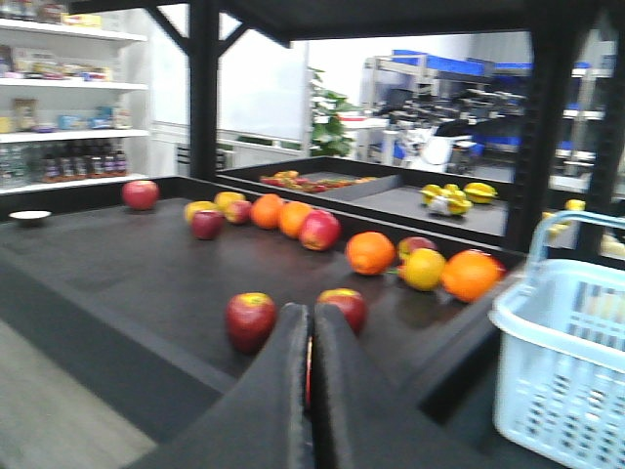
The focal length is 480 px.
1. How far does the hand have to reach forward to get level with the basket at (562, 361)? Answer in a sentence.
The along-axis distance from the fingertips to the basket at (562, 361) works out to 28.4 cm.
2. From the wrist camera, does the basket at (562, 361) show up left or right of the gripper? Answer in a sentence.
To center on the basket at (562, 361), the arm must translate right.
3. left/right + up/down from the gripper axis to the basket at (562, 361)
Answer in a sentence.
To line the gripper up with the basket at (562, 361) in its own frame, it should move 24.4 cm to the right and 22.2 cm down.
